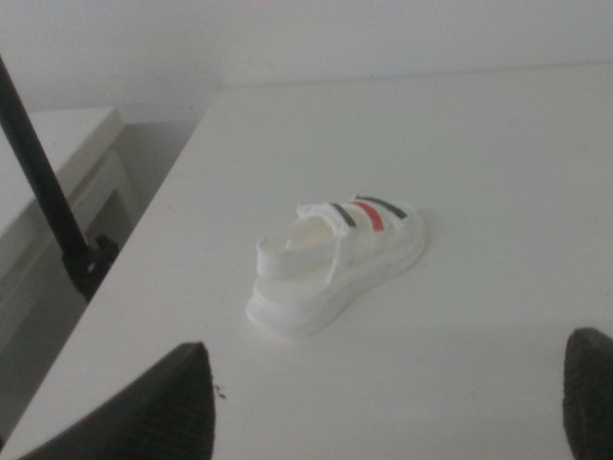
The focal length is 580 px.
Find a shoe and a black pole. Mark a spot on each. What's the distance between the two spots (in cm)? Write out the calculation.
Shoe: pixel (337, 266), depth ~ 32.5 cm
Black pole: pixel (31, 152), depth ~ 43.2 cm
Gap in the image plane ~ 24.7 cm
Depth gap = 43.2 - 32.5 = 10.7 cm
Distance = sqrt(gap in the image plane**2 + depth gap**2) = sqrt(24.7**2 + 10.7**2) = 26.9 cm
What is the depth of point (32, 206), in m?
0.46
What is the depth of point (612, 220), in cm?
37.8
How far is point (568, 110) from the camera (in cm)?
51.8
